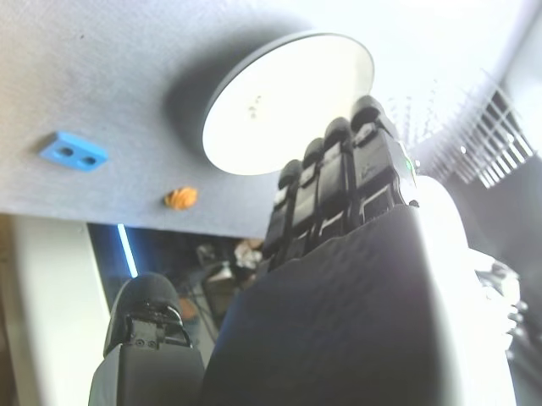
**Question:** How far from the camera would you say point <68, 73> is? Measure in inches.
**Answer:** about 6.9 inches

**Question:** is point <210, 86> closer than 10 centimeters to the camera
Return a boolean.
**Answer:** false

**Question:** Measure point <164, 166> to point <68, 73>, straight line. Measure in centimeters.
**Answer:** about 13.6 centimeters

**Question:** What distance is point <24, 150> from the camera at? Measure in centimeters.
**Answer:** about 20.7 centimeters

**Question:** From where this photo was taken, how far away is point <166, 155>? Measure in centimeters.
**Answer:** about 29.0 centimeters

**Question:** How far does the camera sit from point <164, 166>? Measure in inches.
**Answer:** about 12.0 inches

